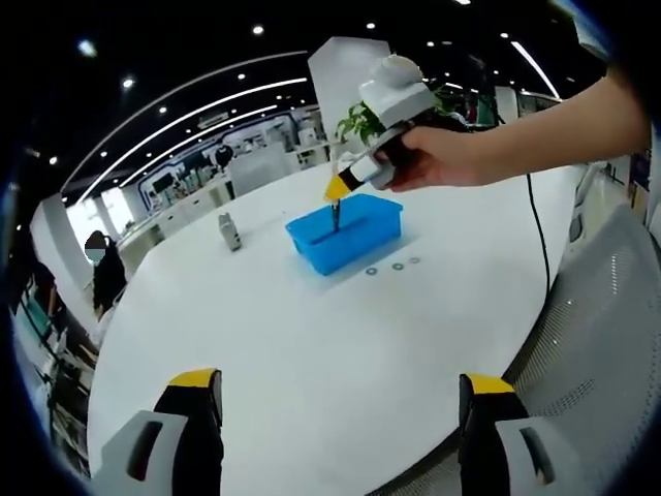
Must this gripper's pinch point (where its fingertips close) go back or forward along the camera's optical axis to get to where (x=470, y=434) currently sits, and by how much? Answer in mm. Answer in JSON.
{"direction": "back", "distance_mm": 59}

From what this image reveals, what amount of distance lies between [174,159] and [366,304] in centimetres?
542.3

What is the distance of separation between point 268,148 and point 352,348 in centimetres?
168.7

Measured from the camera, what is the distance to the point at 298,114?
13.296 ft

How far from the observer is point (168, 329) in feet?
0.967

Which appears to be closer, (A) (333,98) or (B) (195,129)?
(A) (333,98)

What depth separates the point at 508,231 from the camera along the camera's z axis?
304 millimetres

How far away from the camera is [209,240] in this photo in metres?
0.585

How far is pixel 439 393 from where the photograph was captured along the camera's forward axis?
0.154 m

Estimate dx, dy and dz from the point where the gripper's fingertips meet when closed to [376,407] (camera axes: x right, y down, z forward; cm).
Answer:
(2.6, 6.2, 4.4)

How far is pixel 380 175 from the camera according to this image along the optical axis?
0.726 ft

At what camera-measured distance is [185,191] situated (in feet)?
12.164

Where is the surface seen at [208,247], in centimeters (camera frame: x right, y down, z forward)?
(-38.4, -5.8, 53.9)

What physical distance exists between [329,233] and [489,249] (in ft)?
0.926

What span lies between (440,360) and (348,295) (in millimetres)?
140

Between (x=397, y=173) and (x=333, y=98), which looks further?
(x=333, y=98)

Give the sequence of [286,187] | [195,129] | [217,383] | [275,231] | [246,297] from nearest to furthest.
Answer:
[217,383]
[246,297]
[275,231]
[286,187]
[195,129]

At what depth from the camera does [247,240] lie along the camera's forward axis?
0.495 m

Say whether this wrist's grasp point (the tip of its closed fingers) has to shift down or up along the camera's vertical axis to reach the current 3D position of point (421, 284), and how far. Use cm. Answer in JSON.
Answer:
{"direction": "up", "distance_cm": 3.7}

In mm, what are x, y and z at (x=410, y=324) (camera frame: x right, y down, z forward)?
(73, 61, 220)

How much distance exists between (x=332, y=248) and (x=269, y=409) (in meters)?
0.216

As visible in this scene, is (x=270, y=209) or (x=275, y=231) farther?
(x=270, y=209)

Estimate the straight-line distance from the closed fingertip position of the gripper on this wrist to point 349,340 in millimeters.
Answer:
109

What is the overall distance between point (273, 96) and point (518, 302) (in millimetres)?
5453

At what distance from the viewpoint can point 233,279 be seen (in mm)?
368

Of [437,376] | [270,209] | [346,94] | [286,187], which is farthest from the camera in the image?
[346,94]

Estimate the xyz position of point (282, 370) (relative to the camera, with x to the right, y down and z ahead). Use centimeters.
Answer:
(-6.3, 10.9, 20.7)
